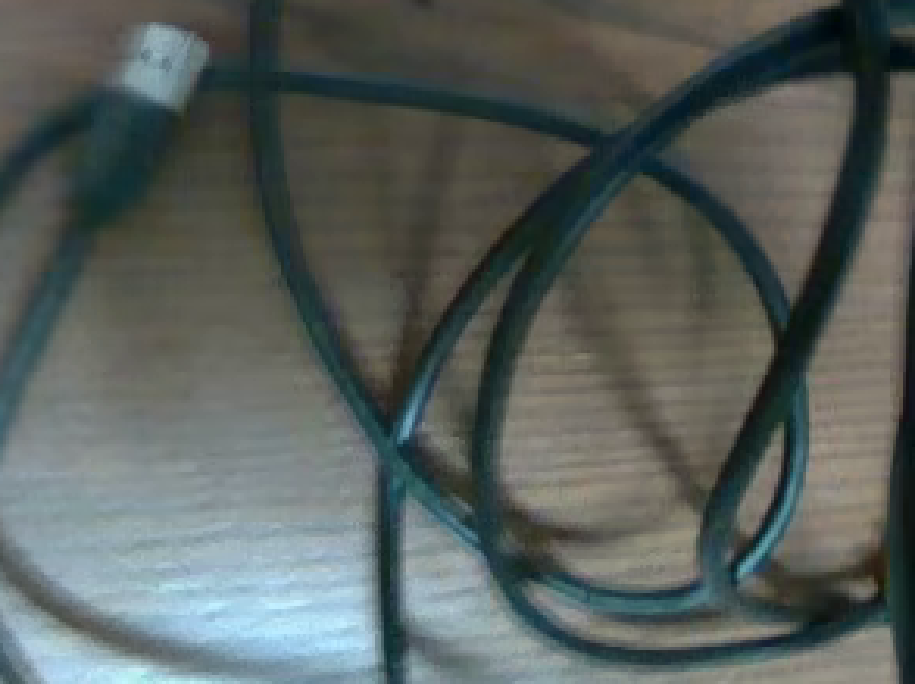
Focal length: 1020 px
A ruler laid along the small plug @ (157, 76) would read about 37 millimeters.
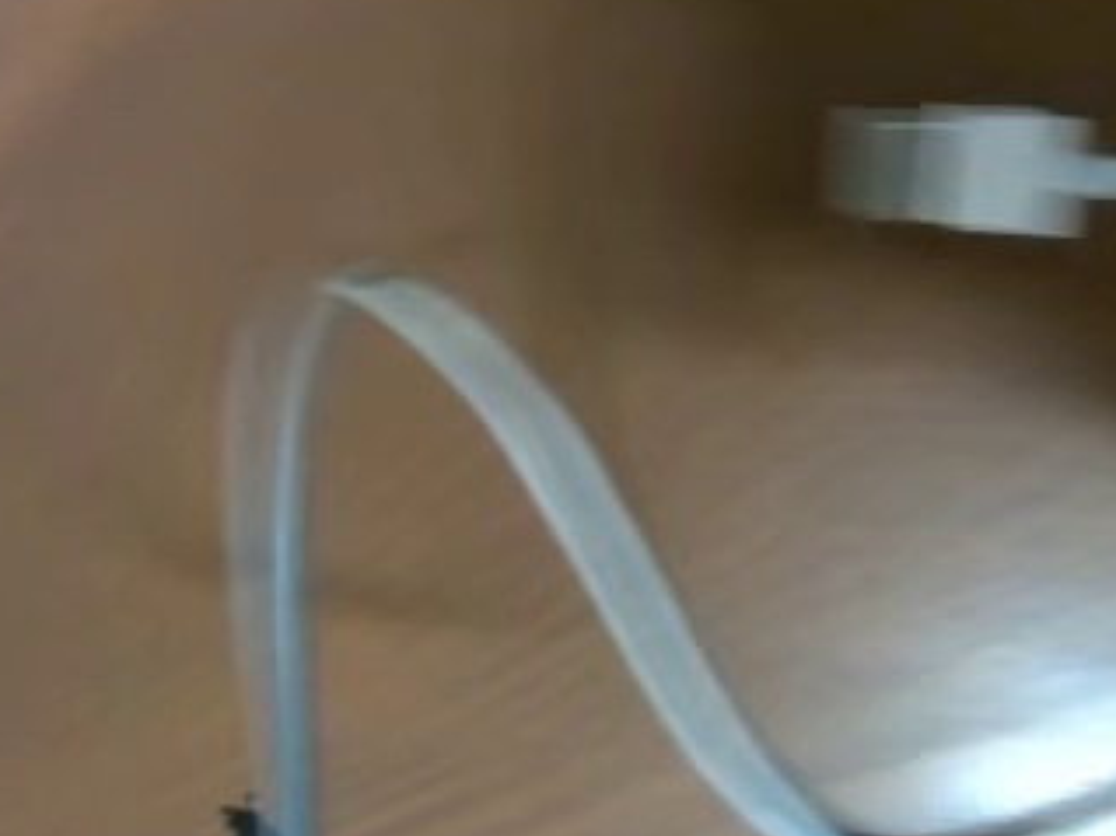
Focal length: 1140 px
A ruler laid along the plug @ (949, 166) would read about 29 millimeters.
